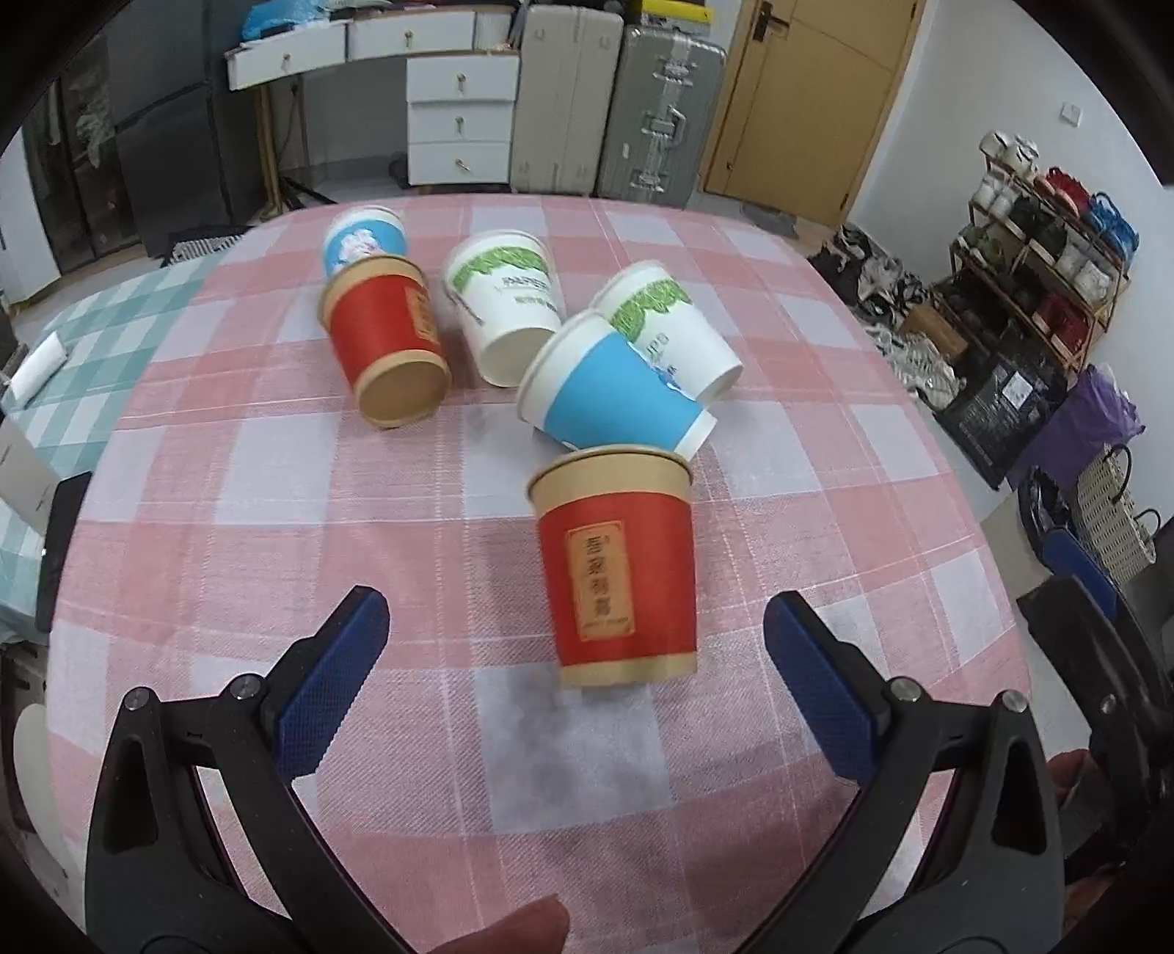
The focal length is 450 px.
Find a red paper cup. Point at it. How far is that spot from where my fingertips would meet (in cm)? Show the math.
Where the fingertips would meet: pixel (574, 583), depth ≈ 13.1 cm
Red paper cup: pixel (613, 511), depth ≈ 15.8 cm
Forward = object depth − fingertip depth = 15.8 − 13.1 = 2.7 cm
Right of the fingertips ≈ 1.4 cm
Down from the fingertips ≈ -1.9 cm
Straight-line distance = √(forward² + right² + down²) = √(2.7² + 1.4² + (-1.9)²) = 3.6 cm
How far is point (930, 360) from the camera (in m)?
1.14
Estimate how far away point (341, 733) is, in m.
0.15
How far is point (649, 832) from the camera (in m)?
0.14
